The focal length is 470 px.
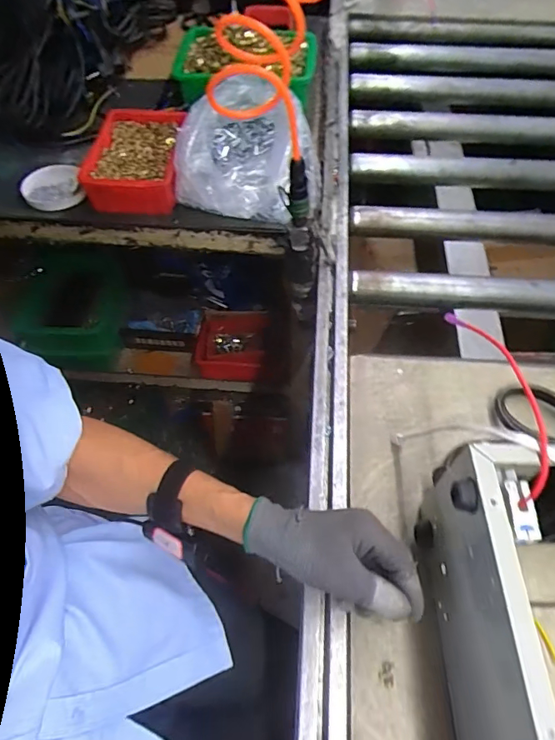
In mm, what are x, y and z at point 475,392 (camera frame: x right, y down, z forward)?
(236, 27, 560)

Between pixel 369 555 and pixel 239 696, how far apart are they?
0.830 ft

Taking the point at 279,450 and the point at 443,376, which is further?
the point at 279,450

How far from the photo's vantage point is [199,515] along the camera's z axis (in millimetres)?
429

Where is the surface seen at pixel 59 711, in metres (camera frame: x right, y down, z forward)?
(-0.192, 0.301, 0.414)

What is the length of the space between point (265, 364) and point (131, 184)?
17.33 inches

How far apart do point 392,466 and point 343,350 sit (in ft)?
0.529

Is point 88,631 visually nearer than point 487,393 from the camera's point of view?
Yes

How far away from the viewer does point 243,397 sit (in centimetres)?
105.8

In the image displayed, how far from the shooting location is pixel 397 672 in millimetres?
401

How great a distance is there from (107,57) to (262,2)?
0.380 metres

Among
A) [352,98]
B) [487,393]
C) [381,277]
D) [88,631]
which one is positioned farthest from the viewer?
[352,98]

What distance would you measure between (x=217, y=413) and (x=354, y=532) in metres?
0.724

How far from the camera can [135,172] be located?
2.337 feet

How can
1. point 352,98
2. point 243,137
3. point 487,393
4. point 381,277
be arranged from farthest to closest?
point 352,98 > point 243,137 > point 381,277 > point 487,393

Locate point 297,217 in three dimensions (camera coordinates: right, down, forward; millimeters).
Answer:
(25, -199, 610)

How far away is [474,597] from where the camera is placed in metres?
0.407

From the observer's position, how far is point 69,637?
449 mm

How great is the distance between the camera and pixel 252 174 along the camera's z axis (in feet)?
2.344

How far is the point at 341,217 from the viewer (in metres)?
0.736

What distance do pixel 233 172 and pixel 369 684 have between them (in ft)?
2.242

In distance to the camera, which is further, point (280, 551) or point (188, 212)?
point (188, 212)

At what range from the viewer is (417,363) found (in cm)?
58.9
